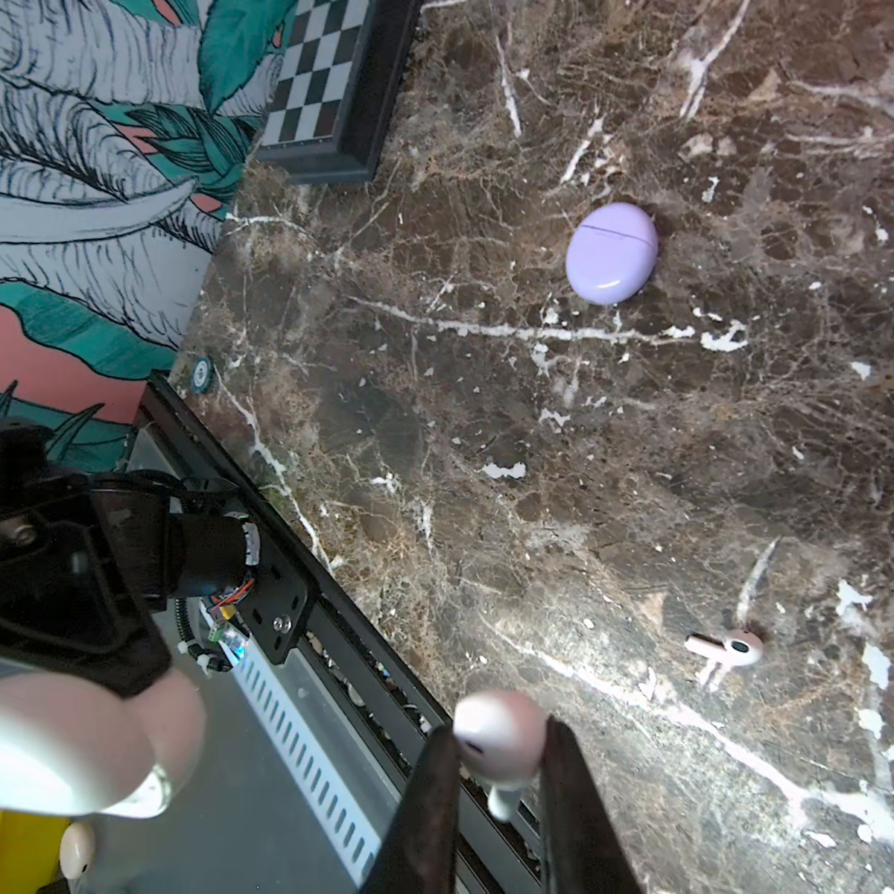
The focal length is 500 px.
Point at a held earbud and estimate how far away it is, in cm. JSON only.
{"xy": [495, 731], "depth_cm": 8.4}
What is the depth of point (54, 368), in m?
0.546
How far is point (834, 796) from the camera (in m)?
0.199
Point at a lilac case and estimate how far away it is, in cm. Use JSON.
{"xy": [612, 252], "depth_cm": 26.1}
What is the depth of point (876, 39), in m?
0.223
